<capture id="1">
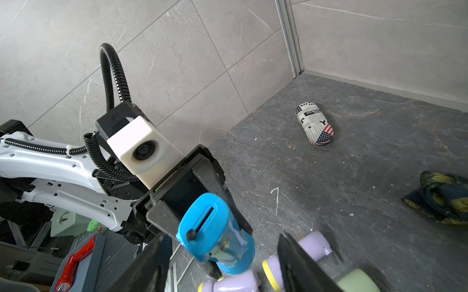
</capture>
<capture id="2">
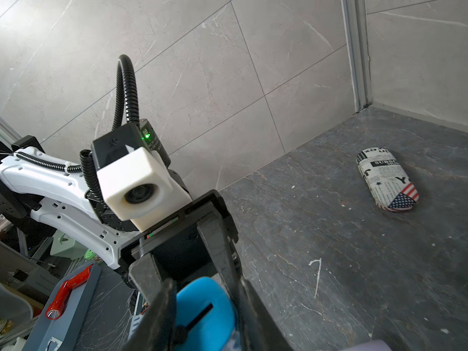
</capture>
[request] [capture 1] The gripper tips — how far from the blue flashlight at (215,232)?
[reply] About 0.8 centimetres straight-line.
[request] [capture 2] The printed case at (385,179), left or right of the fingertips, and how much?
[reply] Roughly 33.0 centimetres right for the printed case at (385,179).
